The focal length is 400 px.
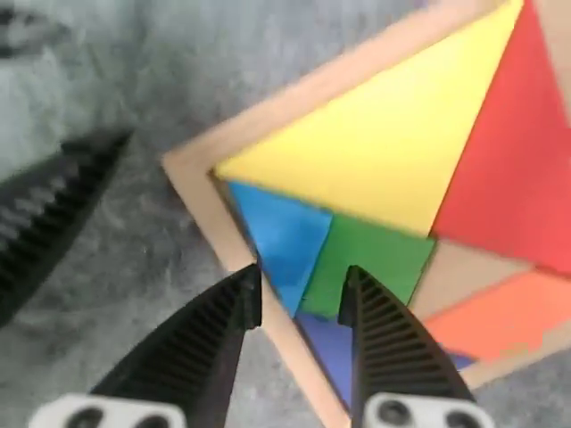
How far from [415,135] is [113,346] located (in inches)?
5.03

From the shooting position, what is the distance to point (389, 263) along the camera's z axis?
133 millimetres

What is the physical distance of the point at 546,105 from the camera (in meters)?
0.118

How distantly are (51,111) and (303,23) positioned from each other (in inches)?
3.25

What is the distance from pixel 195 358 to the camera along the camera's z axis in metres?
0.088

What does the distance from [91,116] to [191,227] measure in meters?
0.047

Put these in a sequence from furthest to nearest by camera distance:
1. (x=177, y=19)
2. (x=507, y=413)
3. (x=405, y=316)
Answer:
(x=507, y=413), (x=177, y=19), (x=405, y=316)

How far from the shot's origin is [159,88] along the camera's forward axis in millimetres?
126

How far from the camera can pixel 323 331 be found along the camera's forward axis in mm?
142

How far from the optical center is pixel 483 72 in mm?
115

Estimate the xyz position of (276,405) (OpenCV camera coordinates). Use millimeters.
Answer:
(-2, 76, 158)

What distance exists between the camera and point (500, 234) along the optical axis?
0.128m

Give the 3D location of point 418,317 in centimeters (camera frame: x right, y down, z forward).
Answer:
(4.9, 3.8, 14.3)

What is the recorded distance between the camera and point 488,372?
0.481ft

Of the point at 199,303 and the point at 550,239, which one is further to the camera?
the point at 550,239

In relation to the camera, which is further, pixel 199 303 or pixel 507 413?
pixel 507 413

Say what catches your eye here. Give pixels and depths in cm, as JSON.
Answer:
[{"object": "blue triangle", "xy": [281, 227], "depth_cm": 12.9}, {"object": "green square", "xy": [370, 259], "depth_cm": 13.2}, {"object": "red triangle", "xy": [505, 152], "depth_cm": 12.1}, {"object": "yellow triangle", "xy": [374, 160], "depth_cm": 12.2}]

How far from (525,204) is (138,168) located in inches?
4.83
